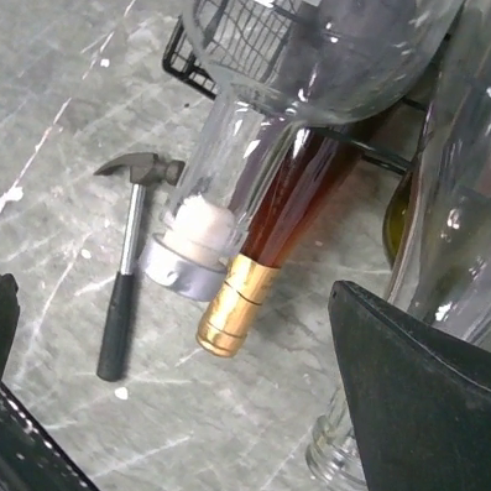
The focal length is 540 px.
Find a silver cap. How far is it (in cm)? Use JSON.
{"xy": [176, 272], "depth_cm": 19.4}
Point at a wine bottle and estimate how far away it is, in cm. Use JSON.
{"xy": [322, 160], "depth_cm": 28.5}
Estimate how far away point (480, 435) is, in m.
0.07
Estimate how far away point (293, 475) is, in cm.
35.3
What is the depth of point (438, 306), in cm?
18.5
